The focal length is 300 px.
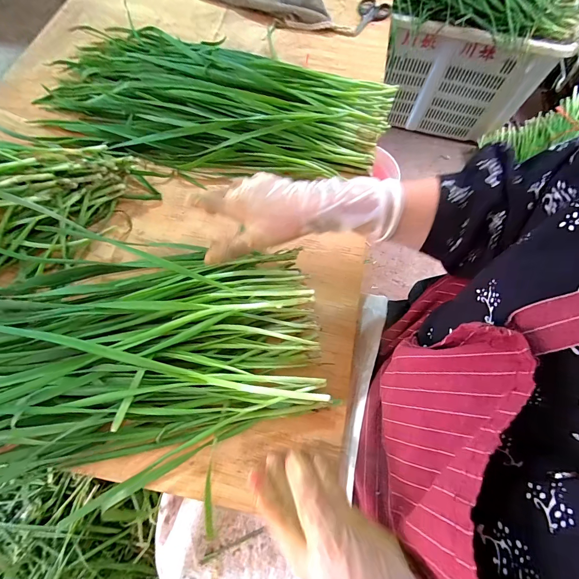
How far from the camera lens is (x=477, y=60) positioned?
37.69 inches

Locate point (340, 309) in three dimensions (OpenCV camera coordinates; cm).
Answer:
(6.0, 2.4, 36.2)

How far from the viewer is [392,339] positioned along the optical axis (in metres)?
0.346

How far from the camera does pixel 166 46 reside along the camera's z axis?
1.511 feet

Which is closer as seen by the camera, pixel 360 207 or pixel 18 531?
pixel 360 207

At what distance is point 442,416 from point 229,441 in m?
0.206

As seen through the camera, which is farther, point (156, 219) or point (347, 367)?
point (156, 219)

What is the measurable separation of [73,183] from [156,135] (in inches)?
5.40

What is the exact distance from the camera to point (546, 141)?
3.305 feet

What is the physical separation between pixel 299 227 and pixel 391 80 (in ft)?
3.632

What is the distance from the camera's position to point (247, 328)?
0.308m

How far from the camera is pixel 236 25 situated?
1.853 feet

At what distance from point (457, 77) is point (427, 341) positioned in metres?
1.152

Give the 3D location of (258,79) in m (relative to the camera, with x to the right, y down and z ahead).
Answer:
(-0.044, -0.295, 0.429)

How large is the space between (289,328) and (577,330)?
9.09 inches

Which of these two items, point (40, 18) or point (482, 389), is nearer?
point (482, 389)

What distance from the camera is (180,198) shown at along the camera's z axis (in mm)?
416

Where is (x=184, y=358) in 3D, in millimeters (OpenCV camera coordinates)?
(-102, 67, 294)

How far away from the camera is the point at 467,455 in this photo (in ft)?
0.506

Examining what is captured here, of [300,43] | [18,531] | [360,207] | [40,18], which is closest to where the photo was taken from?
[360,207]

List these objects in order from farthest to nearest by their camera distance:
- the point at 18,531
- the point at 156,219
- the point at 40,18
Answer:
the point at 40,18 > the point at 18,531 > the point at 156,219

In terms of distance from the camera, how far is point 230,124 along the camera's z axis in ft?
1.376

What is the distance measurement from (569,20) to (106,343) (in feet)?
4.666
